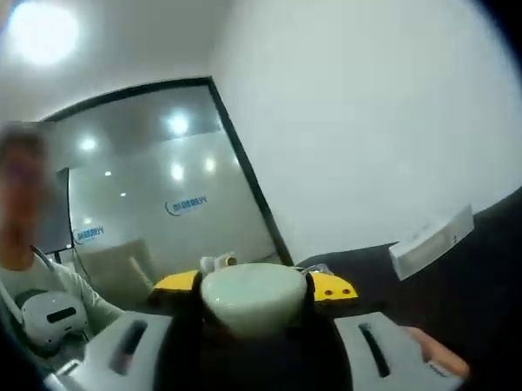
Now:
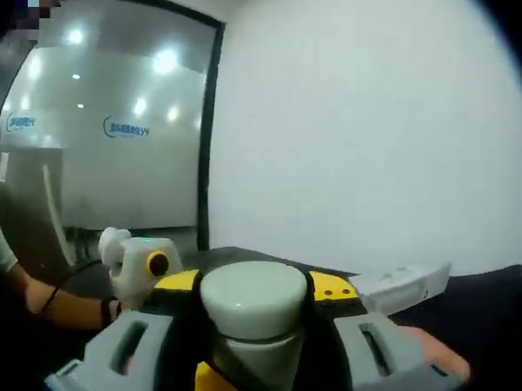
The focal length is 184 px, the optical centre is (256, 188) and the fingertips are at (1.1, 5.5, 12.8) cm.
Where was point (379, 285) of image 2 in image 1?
[407, 247]
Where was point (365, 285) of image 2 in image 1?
[399, 250]
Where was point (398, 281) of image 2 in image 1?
[422, 239]
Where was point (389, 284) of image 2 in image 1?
[415, 244]
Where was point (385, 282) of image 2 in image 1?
[413, 243]
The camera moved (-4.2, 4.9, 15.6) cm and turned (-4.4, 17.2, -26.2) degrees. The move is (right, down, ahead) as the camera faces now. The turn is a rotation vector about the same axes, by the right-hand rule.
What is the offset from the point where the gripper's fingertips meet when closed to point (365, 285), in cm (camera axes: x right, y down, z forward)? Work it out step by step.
Same point in image 1: (399, 250)
Lens distortion: too large to triangulate
Depth by eye ≈ 23.2 cm
Right of the camera ≈ 17.9 cm
Down from the camera ≈ 16.0 cm
From the fingertips = (right, down, depth) − fingertips = (17.9, 16.0, 23.2) − (1.1, 5.5, 12.8) = (16.8, 10.5, 10.4) cm
Would the fingertips close on that exact spot? no
